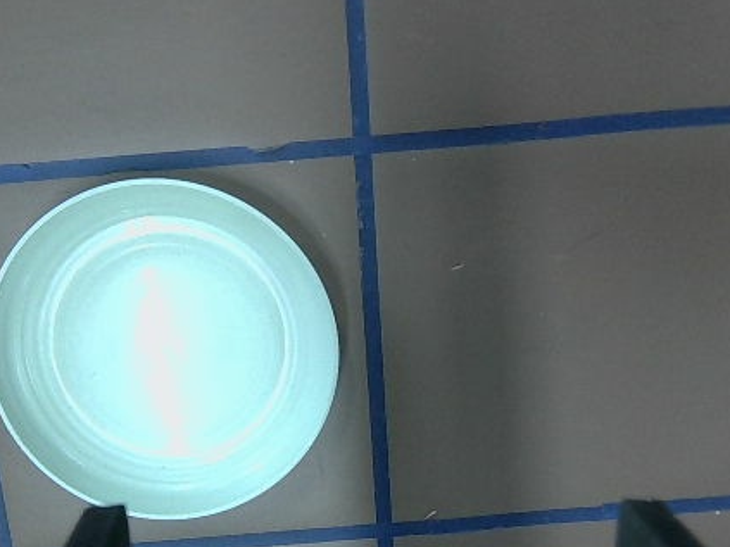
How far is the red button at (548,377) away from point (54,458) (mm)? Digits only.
not in frame

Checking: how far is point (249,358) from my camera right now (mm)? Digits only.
466

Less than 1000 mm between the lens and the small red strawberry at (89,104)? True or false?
not in this picture

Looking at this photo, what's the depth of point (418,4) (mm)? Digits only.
444

